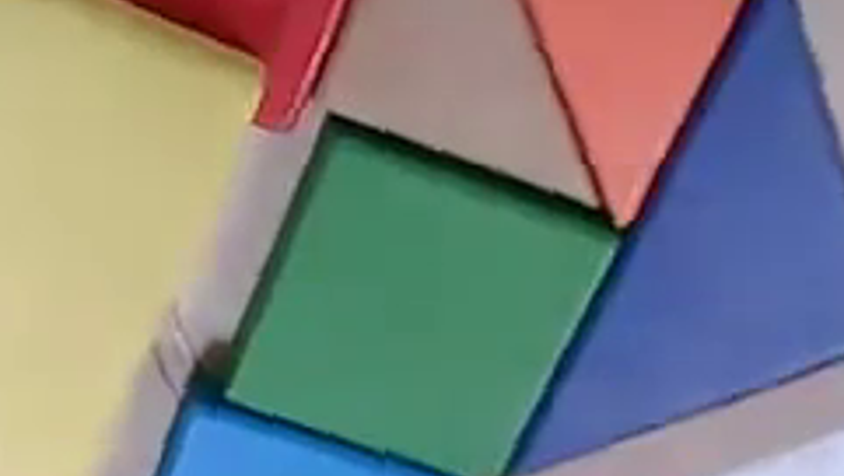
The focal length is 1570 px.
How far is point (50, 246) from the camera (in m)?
0.17
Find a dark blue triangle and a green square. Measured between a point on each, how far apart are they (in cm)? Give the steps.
Dark blue triangle: at (740, 281), depth ~ 17.7 cm
Green square: at (429, 281), depth ~ 17.6 cm
Gap across the image ~ 3.5 cm
Depth gap = 17.7 - 17.6 = 0.1 cm
Straight-line distance = sqrt(gap across the image**2 + depth gap**2) = sqrt(3.5**2 + 0.1**2) = 3.5 cm
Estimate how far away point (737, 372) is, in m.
0.18
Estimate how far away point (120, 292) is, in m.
0.18
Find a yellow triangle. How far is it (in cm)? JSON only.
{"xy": [15, 141], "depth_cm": 16.9}
